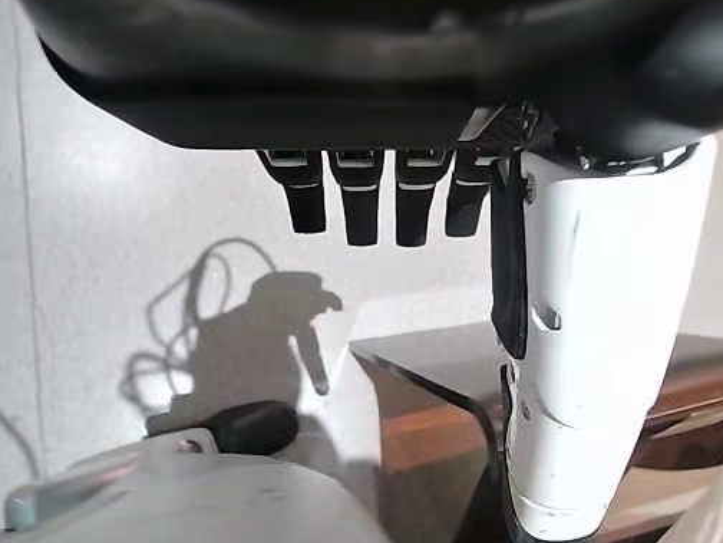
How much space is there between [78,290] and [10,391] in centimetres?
14.0

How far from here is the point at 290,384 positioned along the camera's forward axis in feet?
2.07

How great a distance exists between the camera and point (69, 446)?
1.946ft

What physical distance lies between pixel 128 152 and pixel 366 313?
0.37m

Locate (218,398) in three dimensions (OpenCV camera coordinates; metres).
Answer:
(-0.185, 0.166, 0.621)

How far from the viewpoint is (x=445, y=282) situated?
0.68 m

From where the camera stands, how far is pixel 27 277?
0.59 metres

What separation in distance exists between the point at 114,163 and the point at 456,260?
47.6 cm

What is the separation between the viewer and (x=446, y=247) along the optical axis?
687mm

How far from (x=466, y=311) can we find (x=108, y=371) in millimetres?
480

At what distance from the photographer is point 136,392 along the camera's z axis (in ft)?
1.99

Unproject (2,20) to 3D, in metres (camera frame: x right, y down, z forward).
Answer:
(-0.439, -0.307, 0.597)

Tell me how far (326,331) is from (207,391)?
0.17 metres

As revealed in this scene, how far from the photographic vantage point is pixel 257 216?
2.055 ft

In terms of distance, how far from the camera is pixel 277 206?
63.7cm

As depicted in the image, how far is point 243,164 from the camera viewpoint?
2.073 ft

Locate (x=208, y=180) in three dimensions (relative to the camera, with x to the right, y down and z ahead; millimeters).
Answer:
(-197, -118, 620)

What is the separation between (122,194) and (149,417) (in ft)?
0.93
